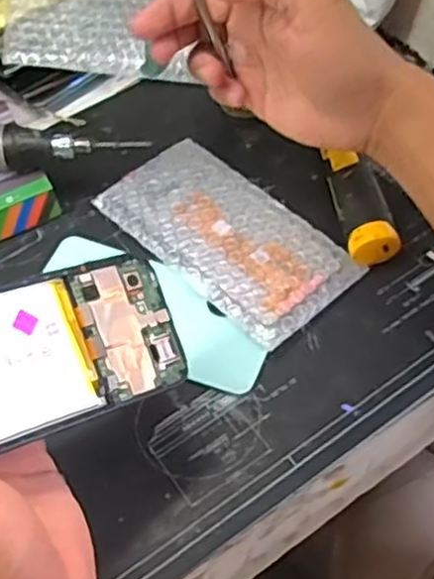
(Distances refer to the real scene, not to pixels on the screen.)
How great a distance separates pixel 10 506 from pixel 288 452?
17.5cm

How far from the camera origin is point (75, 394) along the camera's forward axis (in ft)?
1.062

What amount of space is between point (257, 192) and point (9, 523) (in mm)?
299

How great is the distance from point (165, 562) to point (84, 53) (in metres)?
0.377

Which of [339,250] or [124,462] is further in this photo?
[339,250]

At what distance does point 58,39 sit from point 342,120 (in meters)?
0.251

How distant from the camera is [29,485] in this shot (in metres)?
0.320

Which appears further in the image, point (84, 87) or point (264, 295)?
point (84, 87)

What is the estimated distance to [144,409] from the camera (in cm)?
41.4

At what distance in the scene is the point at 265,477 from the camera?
390 mm

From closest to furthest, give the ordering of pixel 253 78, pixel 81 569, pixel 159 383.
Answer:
pixel 81 569
pixel 159 383
pixel 253 78

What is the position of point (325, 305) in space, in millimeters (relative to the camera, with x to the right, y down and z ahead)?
(68, 11, 444)

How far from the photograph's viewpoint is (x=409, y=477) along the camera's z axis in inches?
25.57

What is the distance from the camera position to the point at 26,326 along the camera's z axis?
32.0cm

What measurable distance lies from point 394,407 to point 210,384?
0.109 m

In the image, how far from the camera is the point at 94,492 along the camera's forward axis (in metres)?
0.389

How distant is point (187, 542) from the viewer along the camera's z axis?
14.51 inches

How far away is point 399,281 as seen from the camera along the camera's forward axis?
0.459 m

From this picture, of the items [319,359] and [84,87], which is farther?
[84,87]

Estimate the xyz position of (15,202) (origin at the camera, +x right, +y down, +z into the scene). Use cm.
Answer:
(-13.5, -5.8, 47.4)

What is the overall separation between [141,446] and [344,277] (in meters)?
0.167

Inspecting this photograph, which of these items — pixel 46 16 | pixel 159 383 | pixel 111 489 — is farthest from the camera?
pixel 46 16

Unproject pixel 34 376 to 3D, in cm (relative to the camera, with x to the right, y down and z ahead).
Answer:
(-8.3, 3.9, 31.5)
